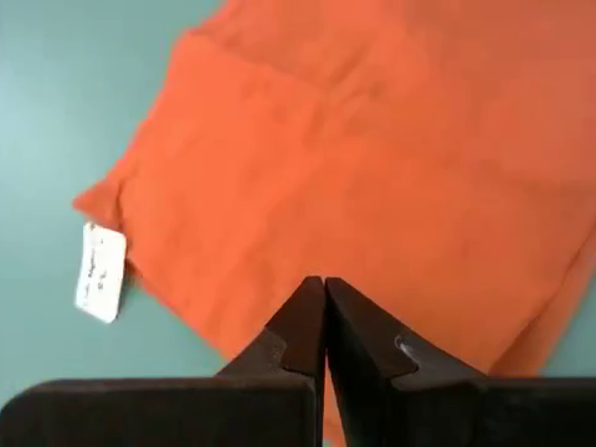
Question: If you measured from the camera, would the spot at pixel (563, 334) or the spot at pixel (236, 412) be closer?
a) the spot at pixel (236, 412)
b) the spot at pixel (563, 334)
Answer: a

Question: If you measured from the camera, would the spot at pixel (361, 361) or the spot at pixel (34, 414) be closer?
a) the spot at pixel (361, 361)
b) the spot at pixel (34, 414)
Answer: b

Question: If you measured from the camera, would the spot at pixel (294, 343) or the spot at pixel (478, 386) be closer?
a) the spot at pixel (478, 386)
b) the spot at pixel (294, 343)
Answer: a

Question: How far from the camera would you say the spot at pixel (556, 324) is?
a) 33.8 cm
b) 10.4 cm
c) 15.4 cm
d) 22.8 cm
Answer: c

